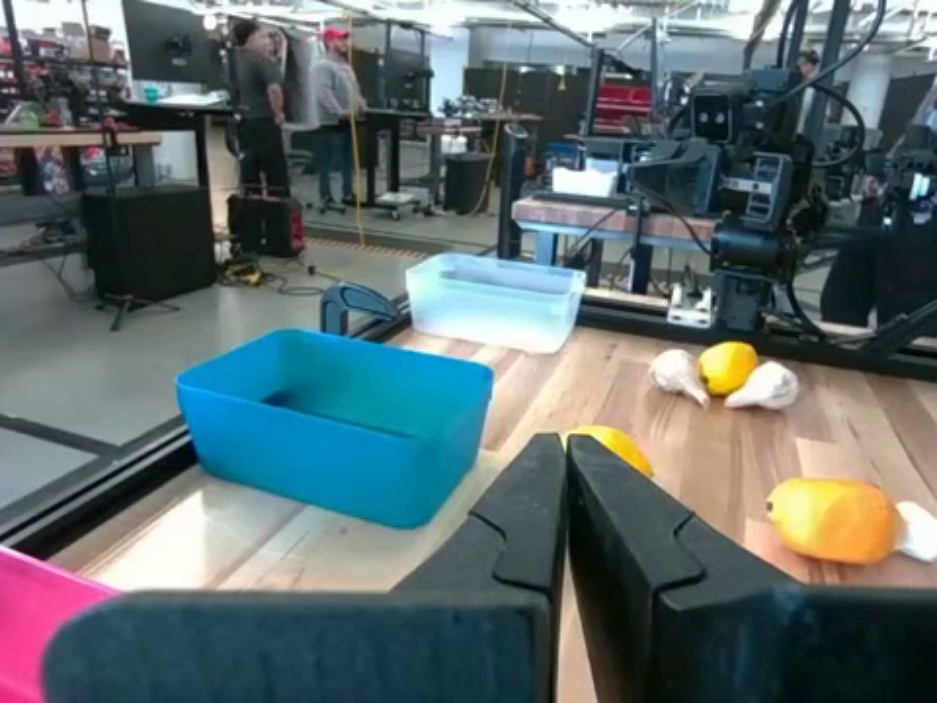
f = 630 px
<question>Suppose a haze effect is added that grows stronger toward the top of the picture; which of the yellow fruit at pixel column 731, row 360 or the yellow toy lemon at pixel column 834, row 518 looks hazier?</question>
<answer>the yellow fruit</answer>
<question>Suppose scene points in front of the lens get negative z values. Which object's z is the maximum of the two, the yellow fruit at pixel column 731, row 360 or the yellow toy lemon at pixel column 834, row 518?</question>
<answer>the yellow toy lemon</answer>
